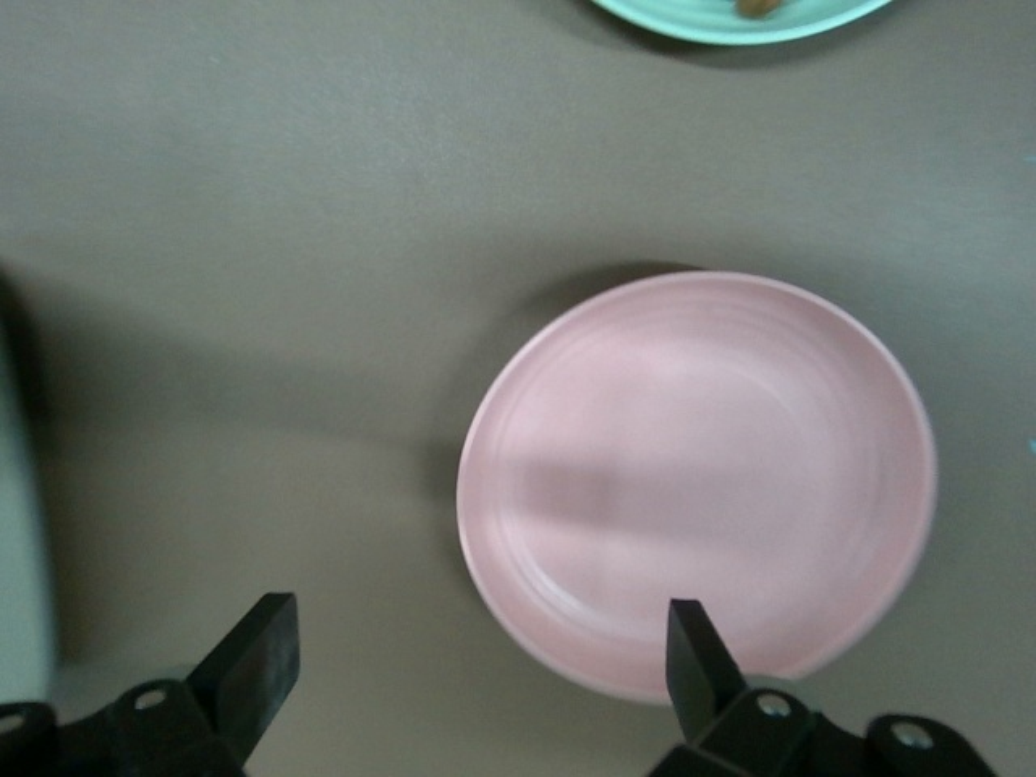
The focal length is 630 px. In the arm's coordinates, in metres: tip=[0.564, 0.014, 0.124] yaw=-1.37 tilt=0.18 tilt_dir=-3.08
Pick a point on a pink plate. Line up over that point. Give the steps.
Pink plate: pixel (706, 437)
Spot straight below the gripper: (505, 468)
Offset right in the picture ≈ 0.090 m
Offset up in the picture ≈ 0.009 m
Picture right, in the arm's axes = (cos(yaw), sin(yaw)) = (cos(-1.37), sin(-1.37)) = (0.199, -0.980)
Picture up, in the arm's axes = (-sin(yaw), cos(yaw)) = (0.980, 0.199)
Move = offset right · picture right + offset up · picture up = 0.090 · (0.199, -0.980) + 0.009 · (0.980, 0.199) = (0.027, -0.086) m
Goal = tip + move = (0.564, 0.014) + (0.027, -0.086) = (0.591, -0.072) m
Length of the move = √(0.027² + (-0.086)²) = 0.090 m
Lined up already (within 0.02 m)? 0.090 ≥ 0.02, so no
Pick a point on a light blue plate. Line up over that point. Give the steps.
Light blue plate: pixel (779, 25)
Spot straight below the gripper: (505, 468)
Offset right in the picture ≈ 0.102 m
Offset up in the picture ≈ 0.170 m
Picture right, in the arm's axes = (cos(yaw), sin(yaw)) = (cos(-1.37), sin(-1.37)) = (0.199, -0.980)
Picture up, in the arm's axes = (-sin(yaw), cos(yaw)) = (0.980, 0.199)
Move = offset right · picture right + offset up · picture up = 0.102 · (0.199, -0.980) + 0.170 · (0.980, 0.199) = (0.187, -0.066) m
Goal = tip + move = (0.564, 0.014) + (0.187, -0.066) = (0.751, -0.052) m
Length of the move = √(0.187² + (-0.066)²) = 0.198 m
Lined up already (within 0.02 m)? 0.198 ≥ 0.02, so no
